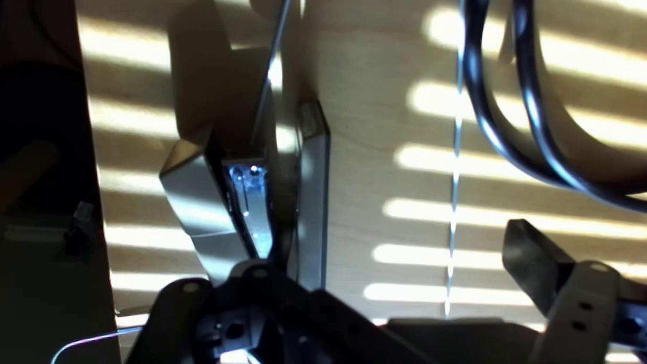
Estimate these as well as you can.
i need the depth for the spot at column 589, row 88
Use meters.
around 0.183 m
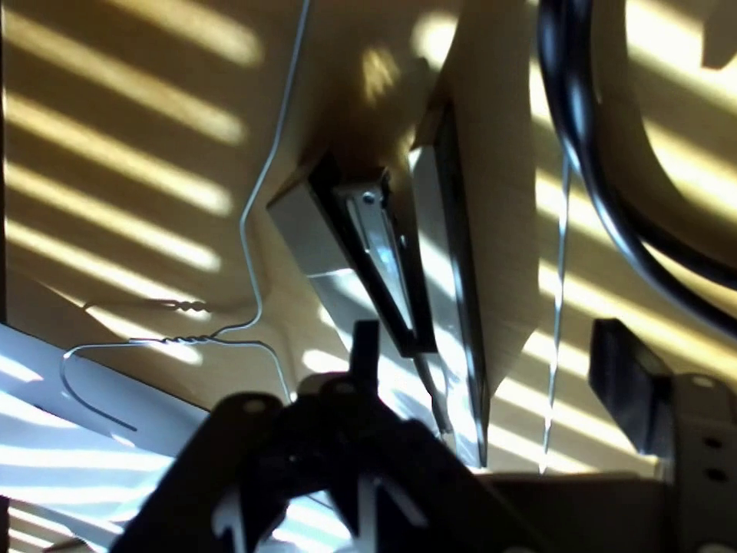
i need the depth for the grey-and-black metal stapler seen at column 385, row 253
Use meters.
around 0.196 m
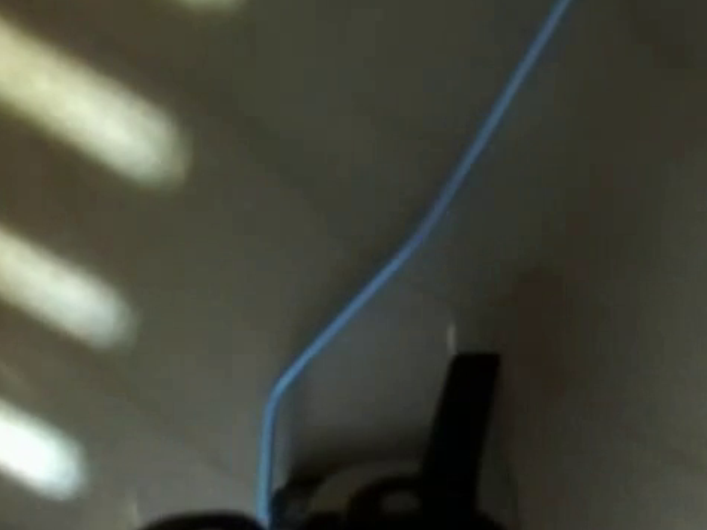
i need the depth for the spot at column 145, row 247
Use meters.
around 0.172 m
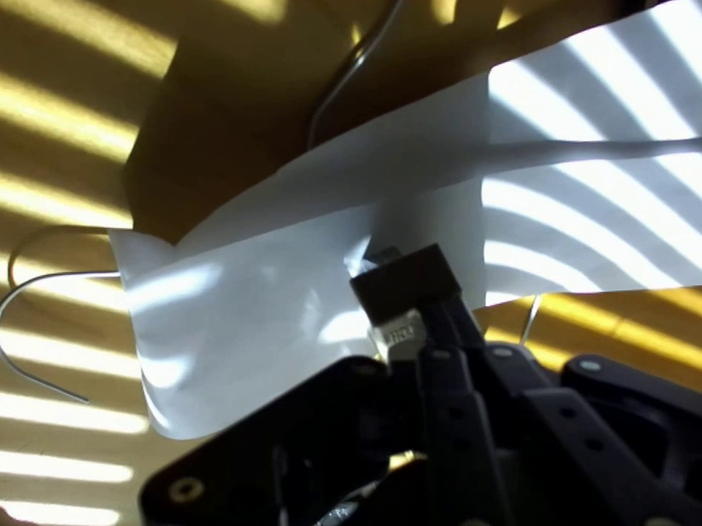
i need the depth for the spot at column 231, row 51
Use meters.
around 0.176 m
